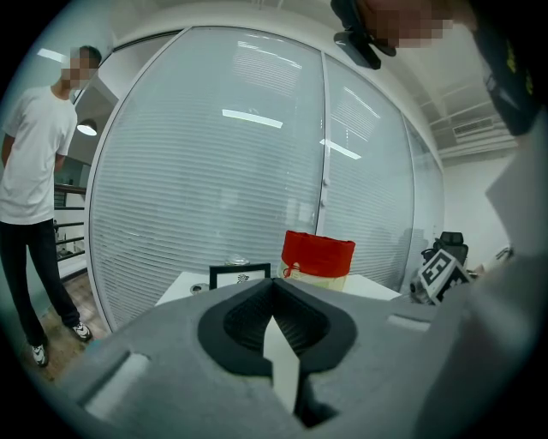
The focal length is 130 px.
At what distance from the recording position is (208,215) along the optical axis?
435 mm

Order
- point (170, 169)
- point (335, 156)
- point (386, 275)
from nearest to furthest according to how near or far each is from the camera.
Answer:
1. point (170, 169)
2. point (335, 156)
3. point (386, 275)

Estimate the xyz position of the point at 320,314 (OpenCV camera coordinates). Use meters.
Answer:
(0.022, 0.048, 0.054)

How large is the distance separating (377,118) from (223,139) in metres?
1.114

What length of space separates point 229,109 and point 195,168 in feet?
0.967

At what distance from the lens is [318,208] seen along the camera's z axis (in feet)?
1.817

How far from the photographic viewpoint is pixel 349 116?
604 mm

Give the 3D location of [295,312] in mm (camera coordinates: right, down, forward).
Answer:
(13, 59, 70)

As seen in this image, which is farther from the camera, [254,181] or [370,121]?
[370,121]

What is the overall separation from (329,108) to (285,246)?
30.26 inches

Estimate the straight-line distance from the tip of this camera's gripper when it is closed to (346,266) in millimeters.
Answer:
220

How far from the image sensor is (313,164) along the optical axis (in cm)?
54.4

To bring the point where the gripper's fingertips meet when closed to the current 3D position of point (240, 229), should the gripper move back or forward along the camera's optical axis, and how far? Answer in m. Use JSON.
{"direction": "forward", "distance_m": 0.358}

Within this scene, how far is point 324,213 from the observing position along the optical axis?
0.551m

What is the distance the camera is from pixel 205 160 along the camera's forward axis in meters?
0.422

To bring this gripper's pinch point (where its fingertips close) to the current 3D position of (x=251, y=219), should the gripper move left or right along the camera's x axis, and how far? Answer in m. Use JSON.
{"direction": "left", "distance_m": 0.100}

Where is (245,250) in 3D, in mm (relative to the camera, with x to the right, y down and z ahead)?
(-116, 125, 475)

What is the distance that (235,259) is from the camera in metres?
0.316

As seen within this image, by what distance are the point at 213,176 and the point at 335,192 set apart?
0.531m

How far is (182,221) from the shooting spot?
0.409 metres

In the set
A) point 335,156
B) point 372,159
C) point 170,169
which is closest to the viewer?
point 170,169

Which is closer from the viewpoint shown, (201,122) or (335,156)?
(201,122)

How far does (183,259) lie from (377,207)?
1027 mm

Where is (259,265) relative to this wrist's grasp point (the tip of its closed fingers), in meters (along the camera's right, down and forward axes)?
(-0.048, 0.068, 0.207)

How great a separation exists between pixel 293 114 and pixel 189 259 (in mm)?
765

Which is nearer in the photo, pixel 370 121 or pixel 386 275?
pixel 370 121

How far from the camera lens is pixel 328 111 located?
55.3 cm
